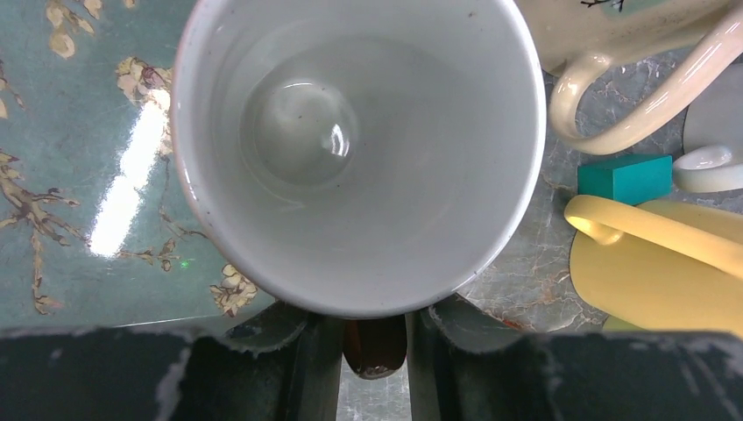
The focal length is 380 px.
Is the mug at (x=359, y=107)'s pixel column index in the image lower than the handle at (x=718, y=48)'s?
Answer:
yes
Which direction, left or right in the image, do you nudge the mug to move it nearer the handle?
Answer:
right
